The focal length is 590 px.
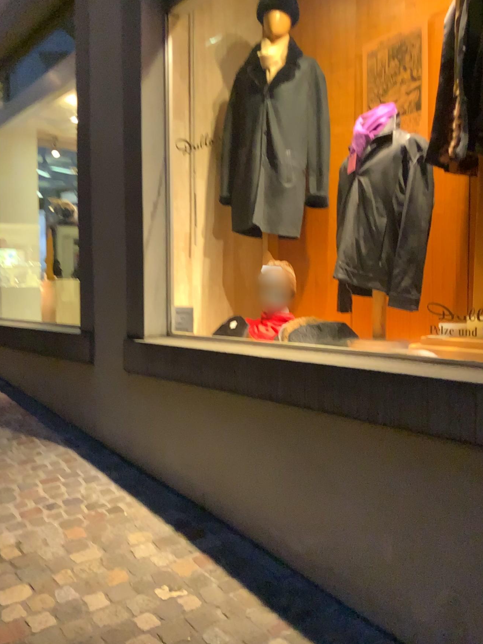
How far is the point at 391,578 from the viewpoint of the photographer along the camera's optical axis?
75.6 inches

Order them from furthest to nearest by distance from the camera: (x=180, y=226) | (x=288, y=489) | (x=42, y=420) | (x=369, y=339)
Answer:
(x=42, y=420) → (x=180, y=226) → (x=369, y=339) → (x=288, y=489)

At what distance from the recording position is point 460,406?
5.51 feet

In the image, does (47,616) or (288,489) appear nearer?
(47,616)

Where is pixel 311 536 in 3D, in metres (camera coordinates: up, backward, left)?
(-0.81, -2.20, -0.26)

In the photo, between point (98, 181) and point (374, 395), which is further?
point (98, 181)

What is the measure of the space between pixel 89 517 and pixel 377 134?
6.97ft

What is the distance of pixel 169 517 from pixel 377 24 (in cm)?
265

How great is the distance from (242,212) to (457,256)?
1.11 m

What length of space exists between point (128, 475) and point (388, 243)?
176 centimetres

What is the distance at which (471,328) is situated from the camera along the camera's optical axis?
2.32 meters

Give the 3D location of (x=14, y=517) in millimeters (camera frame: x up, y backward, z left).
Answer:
(-870, -2604, 1011)

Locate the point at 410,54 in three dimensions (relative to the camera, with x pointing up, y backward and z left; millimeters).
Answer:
(1277, -2800, -809)

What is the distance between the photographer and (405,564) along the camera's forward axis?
6.15 feet

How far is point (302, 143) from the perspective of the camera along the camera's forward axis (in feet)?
10.2

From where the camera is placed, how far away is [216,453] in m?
2.64

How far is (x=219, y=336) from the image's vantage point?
2.85 m

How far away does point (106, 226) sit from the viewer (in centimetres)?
332

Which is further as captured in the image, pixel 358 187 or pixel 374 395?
pixel 358 187

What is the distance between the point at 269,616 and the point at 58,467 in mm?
1590

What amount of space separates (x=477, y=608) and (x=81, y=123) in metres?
3.02

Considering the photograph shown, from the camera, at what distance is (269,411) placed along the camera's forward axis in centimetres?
233

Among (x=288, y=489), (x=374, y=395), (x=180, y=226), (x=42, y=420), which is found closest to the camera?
(x=374, y=395)
